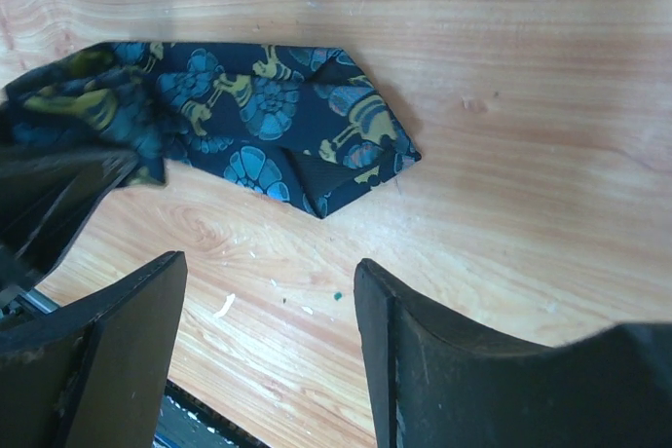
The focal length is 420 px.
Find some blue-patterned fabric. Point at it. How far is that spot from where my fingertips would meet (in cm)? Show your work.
Where the fingertips would meet: pixel (267, 262), depth: about 14.9 cm
Blue-patterned fabric: pixel (269, 114), depth: about 20.0 cm
Ahead = object depth - fingertip depth = 20.0 - 14.9 = 5.1 cm
Right of the fingertips: about -0.1 cm
Down from the fingertips: about -6.5 cm
Total distance = sqrt(ahead^2 + right^2 + down^2) = sqrt(5.1^2 + (-0.1)^2 + (-6.5)^2) = 8.3 cm
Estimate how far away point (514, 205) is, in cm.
15.9
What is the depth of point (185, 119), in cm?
23.5
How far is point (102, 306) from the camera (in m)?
0.09
